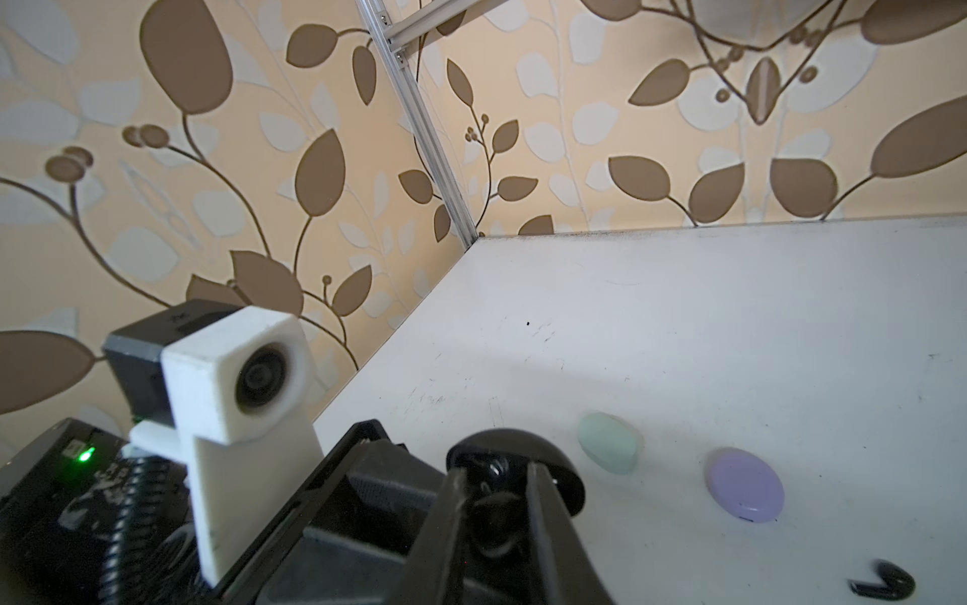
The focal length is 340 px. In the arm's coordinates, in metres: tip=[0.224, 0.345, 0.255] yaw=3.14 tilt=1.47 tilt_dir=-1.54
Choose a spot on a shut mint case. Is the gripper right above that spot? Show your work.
Shut mint case: at (608, 443)
Where the gripper would land: (510, 514)
Gap right in the picture ≈ 0.036 m
Gap up in the picture ≈ 0.146 m
Picture right, in the arm's axes = (cos(yaw), sin(yaw)) = (cos(3.14), sin(3.14)) = (-1.000, 0.002)
Picture up, in the arm's axes = (-sin(yaw), cos(yaw)) = (-0.002, -1.000)
Move = gap right × picture right + gap up × picture up = 0.036 × (-1.000, 0.002) + 0.146 × (-0.002, -1.000) = (-0.036, -0.146) m
Goal = tip + move = (0.224, 0.345) + (-0.036, -0.146) = (0.188, 0.199) m
Length of the move = √((-0.036)² + (-0.146)²) = 0.150 m
Lined up (within 0.02 m)? 0.150 ≥ 0.02, so no
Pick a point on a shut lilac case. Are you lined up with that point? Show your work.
Shut lilac case: at (745, 492)
Where the gripper would land: (510, 514)
Gap right in the picture ≈ 0.124 m
Gap up in the picture ≈ 0.088 m
Picture right, in the arm's axes = (cos(yaw), sin(yaw)) = (cos(3.14), sin(3.14)) = (-1.000, 0.002)
Picture up, in the arm's axes = (-sin(yaw), cos(yaw)) = (-0.002, -1.000)
Move = gap right × picture right + gap up × picture up = 0.124 × (-1.000, 0.002) + 0.088 × (-0.002, -1.000) = (-0.124, -0.088) m
Goal = tip + move = (0.224, 0.345) + (-0.124, -0.088) = (0.100, 0.257) m
Length of the move = √((-0.124)² + (-0.088)²) = 0.152 m
Lined up (within 0.02 m)? 0.152 ≥ 0.02, so no
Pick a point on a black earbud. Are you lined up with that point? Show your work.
Black earbud: at (895, 580)
Where the gripper would land: (510, 514)
Gap right in the picture ≈ 0.180 m
Gap up in the picture ≈ 0.031 m (measured parallel to the ground, though from here the point appears below the landing spot)
Picture right, in the arm's axes = (cos(yaw), sin(yaw)) = (cos(3.14), sin(3.14)) = (-1.000, 0.002)
Picture up, in the arm's axes = (-sin(yaw), cos(yaw)) = (-0.002, -1.000)
Move = gap right × picture right + gap up × picture up = 0.180 × (-1.000, 0.002) + 0.031 × (-0.002, -1.000) = (-0.180, -0.031) m
Goal = tip + move = (0.224, 0.345) + (-0.180, -0.031) = (0.044, 0.314) m
Length of the move = √((-0.180)² + (-0.031)²) = 0.183 m
Lined up (within 0.02 m)? 0.183 ≥ 0.02, so no
